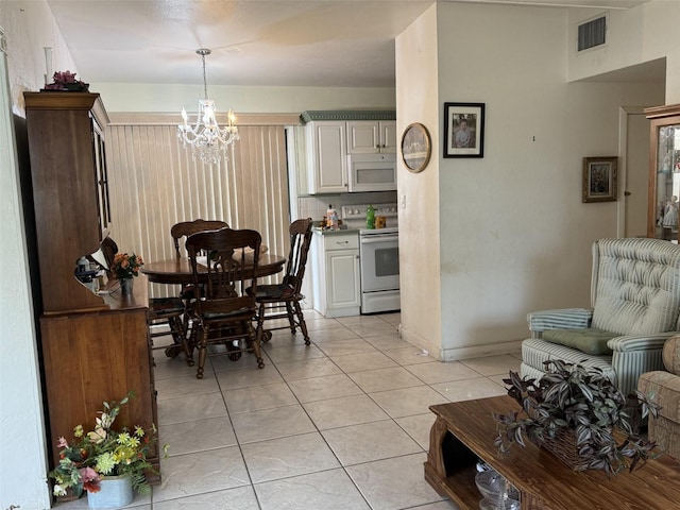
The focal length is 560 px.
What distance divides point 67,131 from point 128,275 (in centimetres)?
83

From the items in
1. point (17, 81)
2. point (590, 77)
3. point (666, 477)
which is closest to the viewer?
point (666, 477)

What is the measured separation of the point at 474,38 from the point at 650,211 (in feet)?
5.60

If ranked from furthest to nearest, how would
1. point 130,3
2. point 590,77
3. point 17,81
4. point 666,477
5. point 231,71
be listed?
point 231,71 > point 590,77 > point 130,3 > point 17,81 > point 666,477

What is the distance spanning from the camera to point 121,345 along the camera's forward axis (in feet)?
8.34

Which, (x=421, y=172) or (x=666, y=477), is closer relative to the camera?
(x=666, y=477)

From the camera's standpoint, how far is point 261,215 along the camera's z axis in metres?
6.25

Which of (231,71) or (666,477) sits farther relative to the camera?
(231,71)

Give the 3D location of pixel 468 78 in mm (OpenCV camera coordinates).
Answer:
(929, -1283, 4059)

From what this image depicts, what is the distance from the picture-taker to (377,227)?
6.12 metres

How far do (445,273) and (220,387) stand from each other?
5.94ft

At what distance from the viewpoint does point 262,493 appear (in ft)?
8.09

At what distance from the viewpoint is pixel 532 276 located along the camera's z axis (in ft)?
14.4

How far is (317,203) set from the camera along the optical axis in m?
6.40

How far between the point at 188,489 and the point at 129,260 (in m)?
1.21

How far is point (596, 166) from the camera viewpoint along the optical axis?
4434mm

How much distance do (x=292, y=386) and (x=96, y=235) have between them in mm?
1821

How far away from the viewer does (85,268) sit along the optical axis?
9.43 feet

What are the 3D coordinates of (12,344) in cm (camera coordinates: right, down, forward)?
(-134, 37, 229)

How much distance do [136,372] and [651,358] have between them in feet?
8.24

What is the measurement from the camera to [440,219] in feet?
13.4

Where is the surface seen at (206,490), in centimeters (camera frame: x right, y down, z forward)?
(-60, 106, 251)
